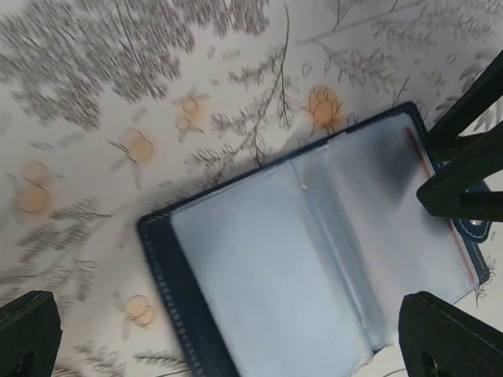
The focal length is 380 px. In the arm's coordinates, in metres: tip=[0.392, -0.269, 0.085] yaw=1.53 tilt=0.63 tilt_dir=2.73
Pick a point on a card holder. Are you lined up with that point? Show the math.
Card holder: at (290, 256)
Spot straight below the gripper: (189, 279)
Error right in the picture ≈ 0.047 m
Error up in the picture ≈ 0.009 m
Picture right, in the arm's axes = (cos(yaw), sin(yaw)) = (cos(1.53), sin(1.53)) = (0.041, 0.999)
Picture up, in the arm's axes = (-sin(yaw), cos(yaw)) = (-0.999, 0.041)
Move = error right · picture right + error up · picture up = 0.047 · (0.041, 0.999) + 0.009 · (-0.999, 0.041) = (-0.007, 0.047) m
New position = tip + move = (0.392, -0.269) + (-0.007, 0.047) = (0.385, -0.222) m
Distance to move = √((-0.007)² + 0.047²) = 0.048 m
Lined up (within 0.02 m)? 0.048 ≥ 0.02, so no
